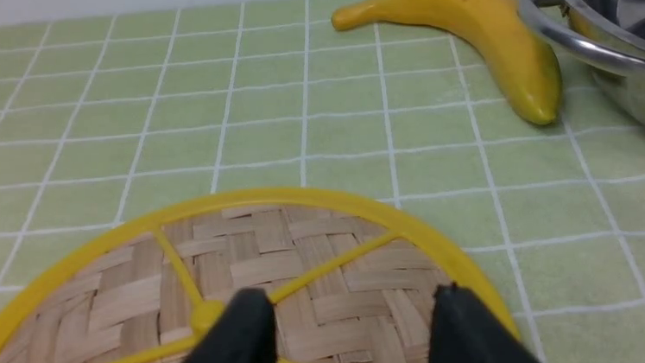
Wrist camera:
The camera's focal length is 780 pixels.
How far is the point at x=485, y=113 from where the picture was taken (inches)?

approximately 16.3 inches

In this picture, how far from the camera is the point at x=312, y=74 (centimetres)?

approximately 46.8 centimetres

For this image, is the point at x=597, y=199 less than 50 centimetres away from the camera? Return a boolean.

true

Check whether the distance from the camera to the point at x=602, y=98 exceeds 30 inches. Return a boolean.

false

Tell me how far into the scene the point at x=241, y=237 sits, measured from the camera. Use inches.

approximately 13.5 inches

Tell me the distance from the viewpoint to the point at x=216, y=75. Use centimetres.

approximately 47.9 centimetres

